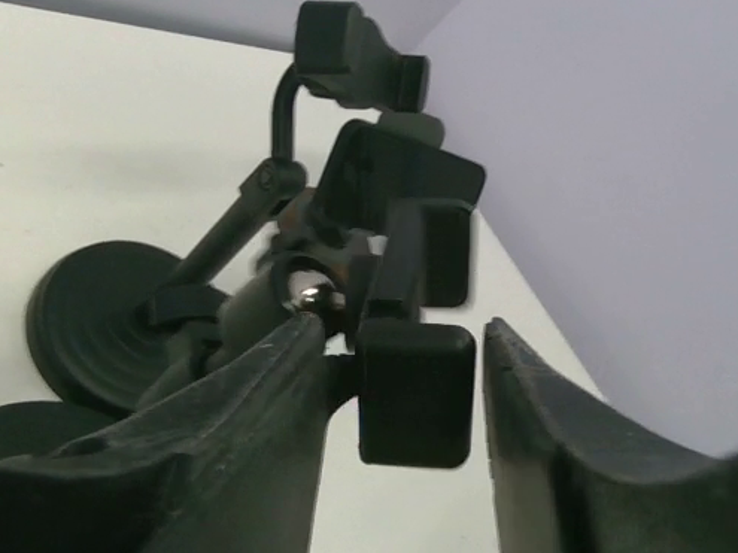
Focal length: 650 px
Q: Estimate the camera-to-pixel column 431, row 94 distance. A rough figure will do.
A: 0.82 m
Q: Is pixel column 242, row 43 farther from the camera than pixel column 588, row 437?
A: yes
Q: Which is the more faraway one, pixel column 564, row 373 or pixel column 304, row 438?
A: pixel column 564, row 373
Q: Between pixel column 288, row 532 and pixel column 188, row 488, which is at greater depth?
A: pixel column 288, row 532
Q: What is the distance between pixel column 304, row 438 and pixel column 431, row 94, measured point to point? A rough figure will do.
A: 0.75 m
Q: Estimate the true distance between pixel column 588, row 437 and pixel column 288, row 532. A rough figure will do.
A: 0.06 m
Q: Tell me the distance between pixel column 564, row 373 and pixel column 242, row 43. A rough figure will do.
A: 0.47 m
